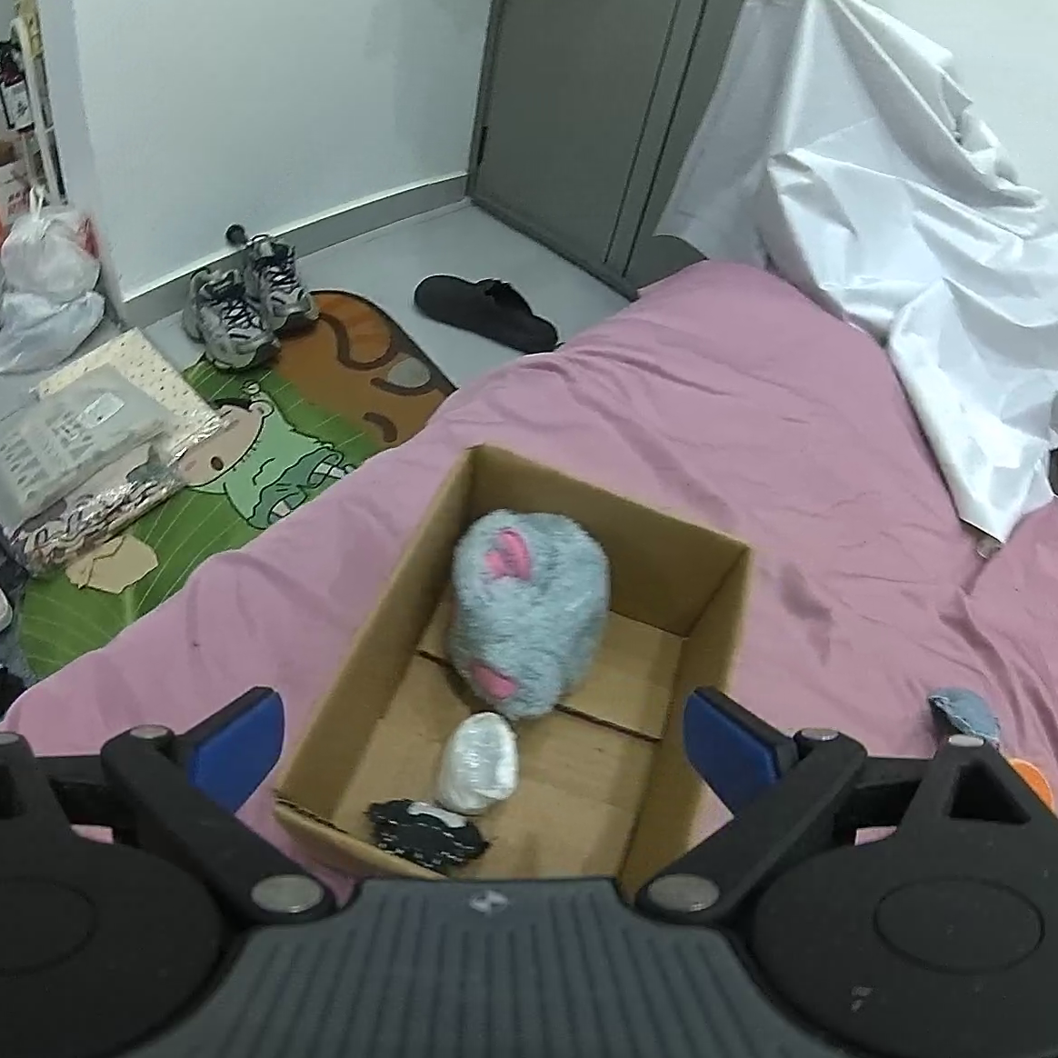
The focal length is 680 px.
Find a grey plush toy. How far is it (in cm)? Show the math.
Location: (531, 581)
Edges: (522, 717), (535, 514)
Size in the image = √((535 − 522)² + (717 − 514)²) = 203 px
Physical size ≈ 9.7 cm
Depth = focal length × physical size / size in the image = 680 × 9.7 / 203 = 32.5 cm
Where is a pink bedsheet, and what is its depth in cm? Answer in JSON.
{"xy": [723, 401], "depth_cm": 49.2}
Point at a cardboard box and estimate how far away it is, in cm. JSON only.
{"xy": [607, 794], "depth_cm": 31.1}
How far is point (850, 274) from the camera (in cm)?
58.9
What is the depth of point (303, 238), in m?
1.25
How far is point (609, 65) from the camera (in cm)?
105.8
